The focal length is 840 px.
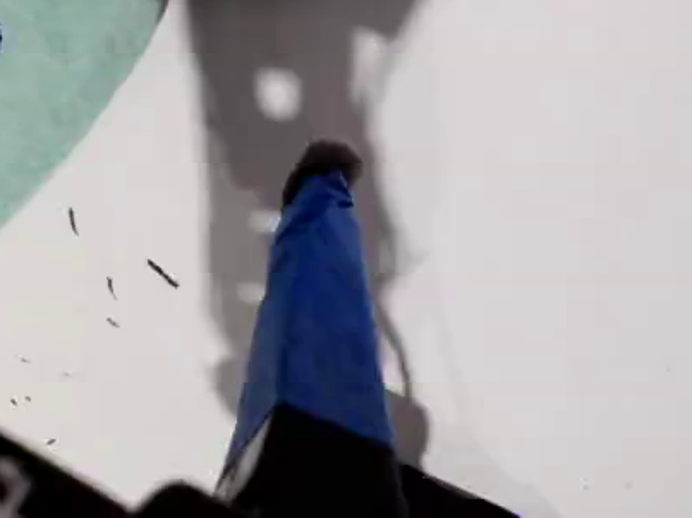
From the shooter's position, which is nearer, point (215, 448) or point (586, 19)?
point (586, 19)

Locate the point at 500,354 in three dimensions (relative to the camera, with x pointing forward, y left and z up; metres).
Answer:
(0.324, -0.058, -0.036)

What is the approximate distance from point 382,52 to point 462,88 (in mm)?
29

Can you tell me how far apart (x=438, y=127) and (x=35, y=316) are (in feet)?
0.622

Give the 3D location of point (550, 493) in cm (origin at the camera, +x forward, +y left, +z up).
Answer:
(35.8, -8.3, -9.5)

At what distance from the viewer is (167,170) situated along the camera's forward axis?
1.000ft

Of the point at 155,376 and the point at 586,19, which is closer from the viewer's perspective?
the point at 586,19

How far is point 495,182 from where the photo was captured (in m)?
0.290

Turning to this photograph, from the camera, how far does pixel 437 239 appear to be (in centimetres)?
30.2

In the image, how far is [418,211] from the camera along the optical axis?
29.7cm

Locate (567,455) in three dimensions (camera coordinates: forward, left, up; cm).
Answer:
(34.7, -8.7, -7.8)

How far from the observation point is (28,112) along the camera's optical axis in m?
0.299

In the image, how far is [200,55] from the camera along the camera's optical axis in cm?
28.0

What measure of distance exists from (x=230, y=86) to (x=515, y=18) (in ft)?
0.313

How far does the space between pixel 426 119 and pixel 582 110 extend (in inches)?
1.93

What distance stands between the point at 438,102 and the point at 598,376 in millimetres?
123

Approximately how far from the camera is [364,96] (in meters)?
0.279

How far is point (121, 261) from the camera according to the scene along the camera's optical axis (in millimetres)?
330

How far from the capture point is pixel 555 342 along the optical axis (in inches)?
12.56

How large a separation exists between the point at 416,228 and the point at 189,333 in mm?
107
